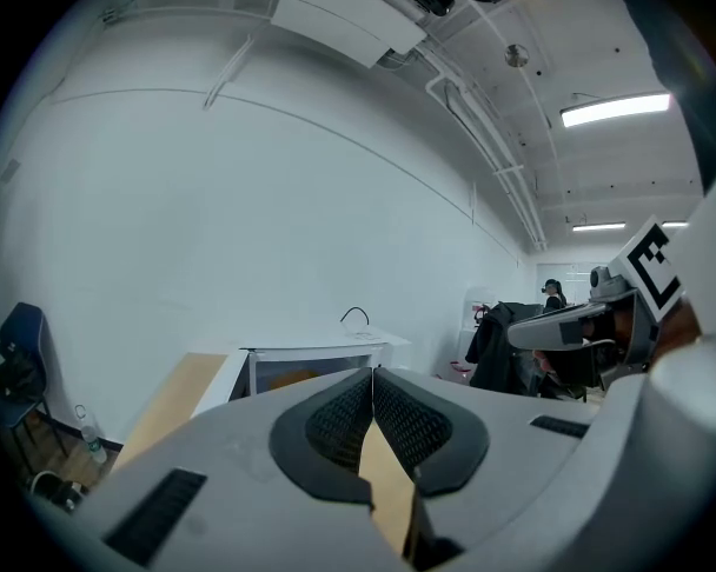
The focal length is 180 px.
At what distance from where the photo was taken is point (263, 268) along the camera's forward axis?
0.757m

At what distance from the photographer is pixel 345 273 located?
977 mm

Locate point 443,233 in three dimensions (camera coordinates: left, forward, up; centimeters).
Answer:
(-75.7, 144.4, 46.7)

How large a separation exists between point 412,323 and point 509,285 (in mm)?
2725

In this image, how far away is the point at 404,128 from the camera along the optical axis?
3.879 ft

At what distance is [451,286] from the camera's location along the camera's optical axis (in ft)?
5.041

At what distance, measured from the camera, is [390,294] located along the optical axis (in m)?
1.146

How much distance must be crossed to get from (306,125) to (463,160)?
1935mm

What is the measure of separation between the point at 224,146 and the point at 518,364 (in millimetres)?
1649

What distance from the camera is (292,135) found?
0.760 meters

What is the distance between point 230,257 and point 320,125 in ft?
2.982

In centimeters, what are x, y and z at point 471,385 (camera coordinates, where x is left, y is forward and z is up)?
(-54.6, 70.6, -48.9)

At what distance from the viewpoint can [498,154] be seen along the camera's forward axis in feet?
4.232

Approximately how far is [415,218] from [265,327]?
1.209 metres

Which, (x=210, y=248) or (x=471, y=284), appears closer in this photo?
(x=210, y=248)

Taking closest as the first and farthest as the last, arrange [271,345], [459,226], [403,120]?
[271,345] → [403,120] → [459,226]

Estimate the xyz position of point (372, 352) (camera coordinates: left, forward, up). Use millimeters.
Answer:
(-37, 438, -170)

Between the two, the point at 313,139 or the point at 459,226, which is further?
the point at 459,226

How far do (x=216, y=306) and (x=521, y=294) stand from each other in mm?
4981

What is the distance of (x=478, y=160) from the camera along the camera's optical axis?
196.8cm

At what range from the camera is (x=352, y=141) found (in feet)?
3.124

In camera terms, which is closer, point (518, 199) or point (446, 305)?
point (446, 305)

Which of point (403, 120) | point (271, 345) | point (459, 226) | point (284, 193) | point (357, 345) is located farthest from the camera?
point (459, 226)
